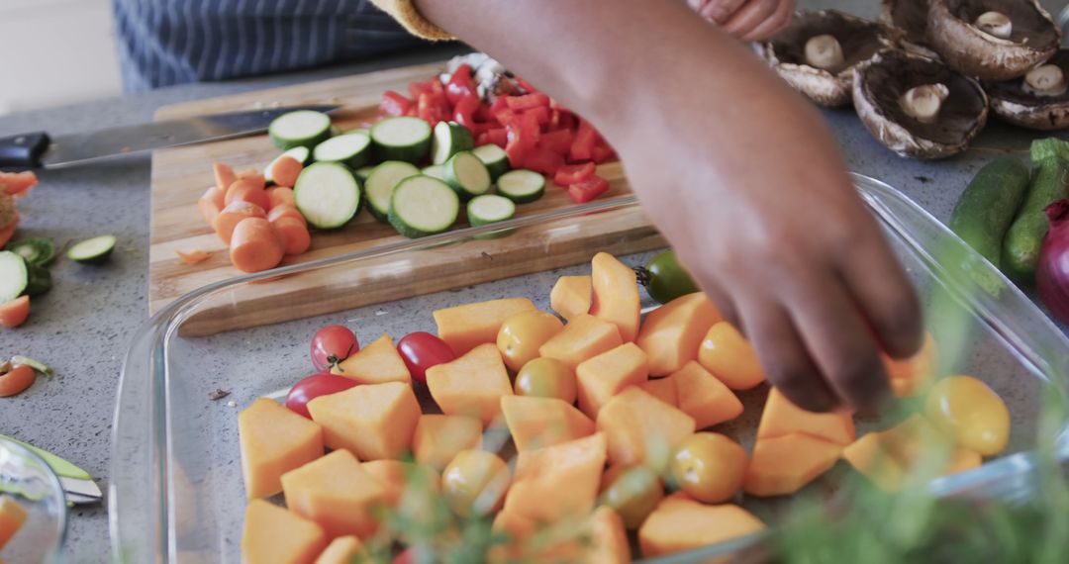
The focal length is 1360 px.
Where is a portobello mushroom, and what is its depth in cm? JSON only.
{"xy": [824, 52], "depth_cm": 85.4}
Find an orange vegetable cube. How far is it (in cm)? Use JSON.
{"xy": [369, 419], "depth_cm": 59.5}
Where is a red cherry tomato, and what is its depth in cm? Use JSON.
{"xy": [316, 391], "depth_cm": 61.8}
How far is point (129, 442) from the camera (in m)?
0.592
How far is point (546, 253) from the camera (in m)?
0.724
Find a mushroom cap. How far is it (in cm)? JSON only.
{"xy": [908, 129], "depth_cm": 79.4}
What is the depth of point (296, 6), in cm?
93.3
